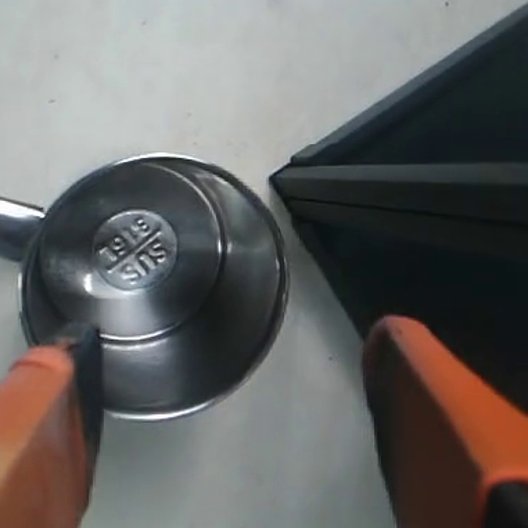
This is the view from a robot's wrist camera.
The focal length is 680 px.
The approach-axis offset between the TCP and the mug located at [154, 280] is 14.9 cm.
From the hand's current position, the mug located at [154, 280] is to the left.
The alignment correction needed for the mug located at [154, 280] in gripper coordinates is 3.6 cm to the left and 6.2 cm down.
